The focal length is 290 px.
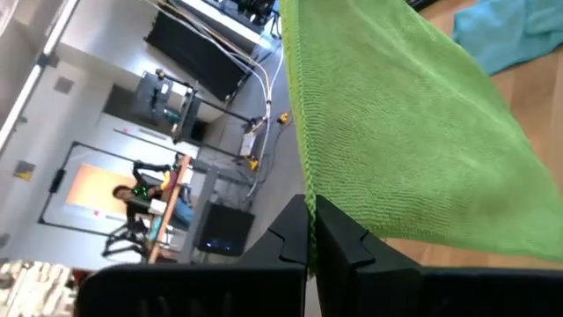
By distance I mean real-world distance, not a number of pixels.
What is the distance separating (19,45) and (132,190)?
7.011 feet

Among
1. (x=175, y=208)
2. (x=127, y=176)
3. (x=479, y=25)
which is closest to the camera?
(x=479, y=25)

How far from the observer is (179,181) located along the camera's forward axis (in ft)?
9.981

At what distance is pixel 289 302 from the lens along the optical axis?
36 millimetres

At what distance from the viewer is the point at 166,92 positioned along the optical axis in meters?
3.073

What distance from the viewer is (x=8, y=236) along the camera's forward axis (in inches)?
128.50

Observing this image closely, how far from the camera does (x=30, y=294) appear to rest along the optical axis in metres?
3.280

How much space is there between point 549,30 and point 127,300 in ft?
1.849

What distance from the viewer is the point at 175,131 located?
3.400 m

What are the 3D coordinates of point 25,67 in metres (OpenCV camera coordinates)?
(-3.072, -1.118, 3.345)

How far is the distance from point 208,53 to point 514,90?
4.495m

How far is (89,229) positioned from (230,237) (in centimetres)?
179.6

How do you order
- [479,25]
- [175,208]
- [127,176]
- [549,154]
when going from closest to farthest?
[549,154], [479,25], [175,208], [127,176]

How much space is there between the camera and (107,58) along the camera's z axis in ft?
12.807

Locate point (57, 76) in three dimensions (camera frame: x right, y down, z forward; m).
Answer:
(-2.937, -1.108, 3.653)

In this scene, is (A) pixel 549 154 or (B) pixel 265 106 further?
(B) pixel 265 106

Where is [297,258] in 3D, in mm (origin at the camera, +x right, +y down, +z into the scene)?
(3, 21, 61)

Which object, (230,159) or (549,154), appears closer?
(549,154)

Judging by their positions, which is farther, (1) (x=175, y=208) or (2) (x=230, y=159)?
(2) (x=230, y=159)

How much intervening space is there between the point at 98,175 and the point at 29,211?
33.30 inches

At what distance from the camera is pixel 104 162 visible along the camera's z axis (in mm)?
3571

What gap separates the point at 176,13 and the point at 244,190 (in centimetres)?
272.7

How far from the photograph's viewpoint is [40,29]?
3.388 metres
